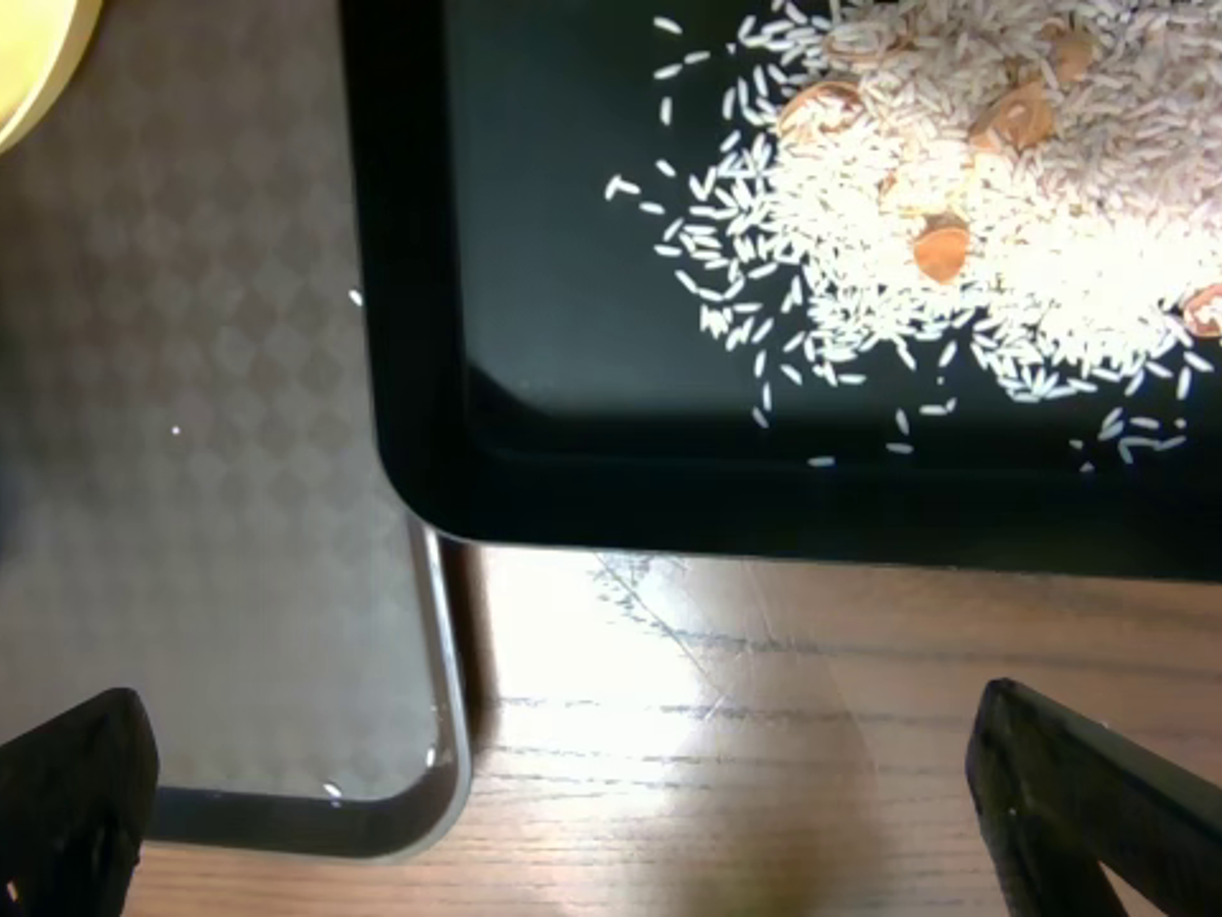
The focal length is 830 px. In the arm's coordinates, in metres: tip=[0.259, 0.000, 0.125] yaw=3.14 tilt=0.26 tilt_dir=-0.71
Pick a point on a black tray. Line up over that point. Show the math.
Black tray: at (566, 431)
Spot straight below the gripper: (649, 457)
Error right in the picture ~ -0.023 m
Error up in the picture ~ 0.006 m
Picture right, in the arm's axes = (cos(yaw), sin(yaw)) = (cos(3.14), sin(3.14)) = (-1.000, 0.002)
Picture up, in the arm's axes = (-sin(yaw), cos(yaw)) = (-0.002, -1.000)
Move = error right * picture right + error up * picture up = -0.023 * (-1.000, 0.002) + 0.006 * (-0.002, -1.000) = (0.023, -0.006) m
New position = tip + move = (0.259, 0.000) + (0.023, -0.006) = (0.282, -0.006) m
Distance to move = sqrt(0.023**2 + (-0.006)**2) = 0.024 m
Already lined up (within 0.02 m)? 0.024 >= 0.02, so no
